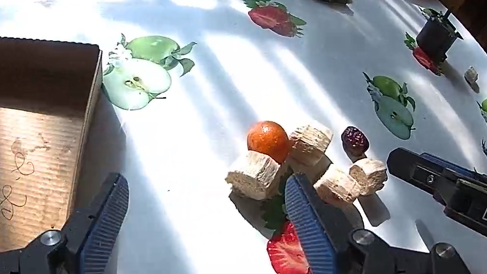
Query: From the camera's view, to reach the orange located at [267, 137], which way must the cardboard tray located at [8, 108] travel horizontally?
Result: right
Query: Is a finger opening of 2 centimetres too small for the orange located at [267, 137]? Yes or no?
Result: yes
